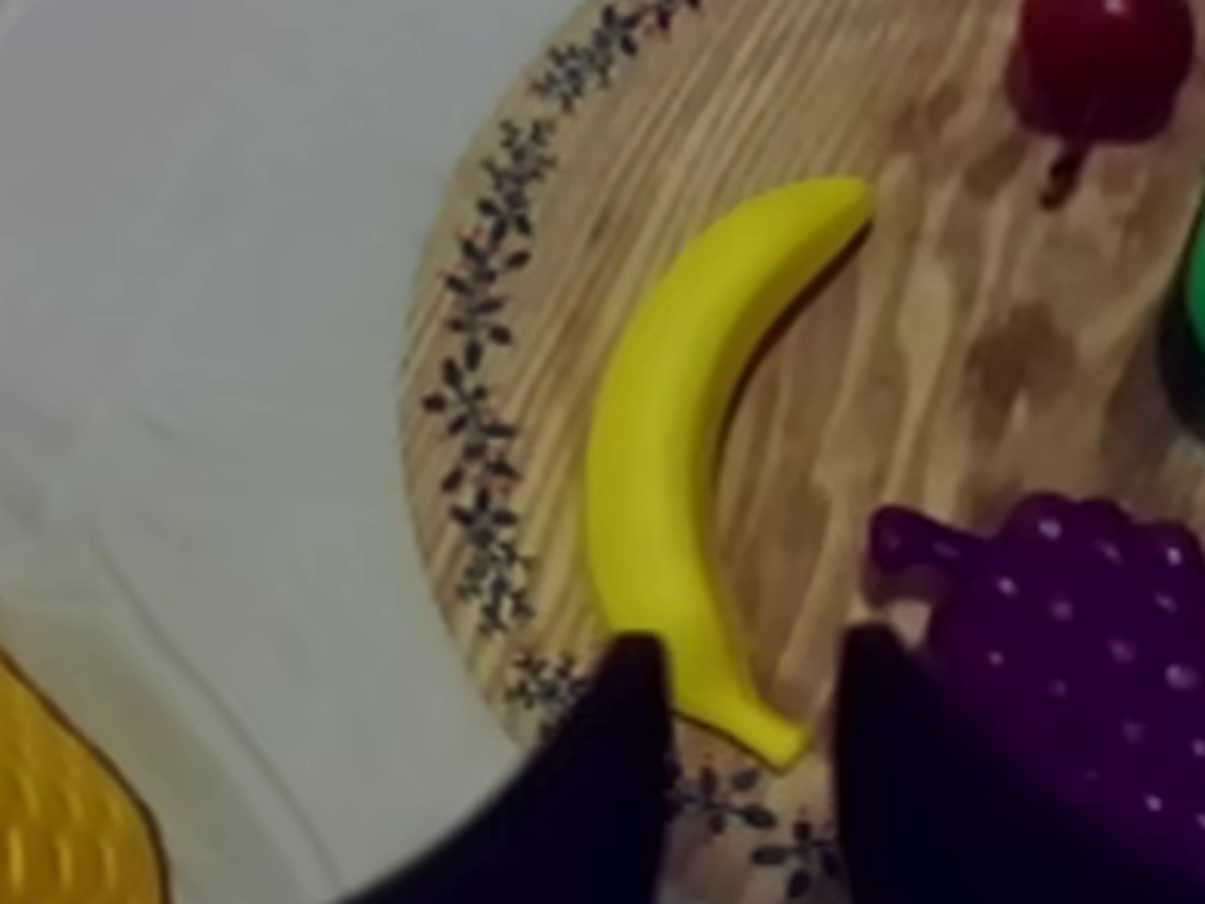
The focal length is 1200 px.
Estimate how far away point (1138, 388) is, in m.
0.315
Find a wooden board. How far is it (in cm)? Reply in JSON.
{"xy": [977, 376], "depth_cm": 32.7}
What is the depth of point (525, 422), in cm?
34.1
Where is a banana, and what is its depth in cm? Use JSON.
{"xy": [744, 267], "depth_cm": 31.4}
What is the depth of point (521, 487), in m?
0.335
